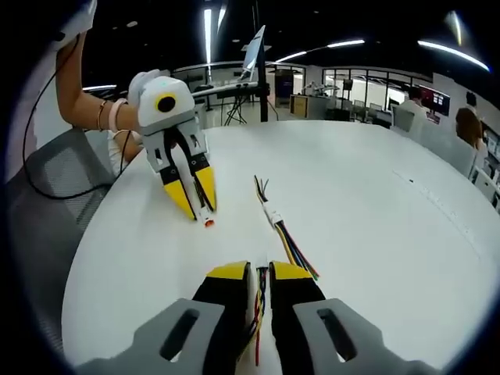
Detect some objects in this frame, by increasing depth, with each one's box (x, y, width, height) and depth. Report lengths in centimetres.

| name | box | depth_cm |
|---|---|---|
| computer monitor | [343, 79, 10, 12] | 345.7 |
| gray mesh chair | [366, 103, 15, 19] | 366.6 |
| gray mesh chair | [353, 100, 13, 21] | 416.0 |

